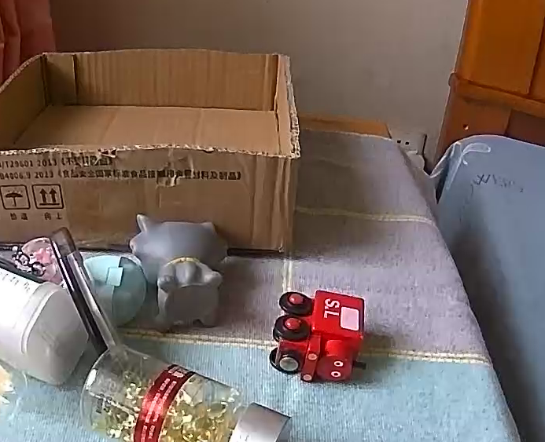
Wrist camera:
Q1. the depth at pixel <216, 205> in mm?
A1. 385

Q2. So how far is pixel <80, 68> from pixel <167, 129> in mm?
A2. 125

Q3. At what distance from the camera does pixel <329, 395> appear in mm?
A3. 311

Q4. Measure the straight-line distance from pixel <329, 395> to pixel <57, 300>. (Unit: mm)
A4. 154

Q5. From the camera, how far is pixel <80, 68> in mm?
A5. 572

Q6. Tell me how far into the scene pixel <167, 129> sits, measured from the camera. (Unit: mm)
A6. 544

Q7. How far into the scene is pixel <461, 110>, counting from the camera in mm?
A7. 912

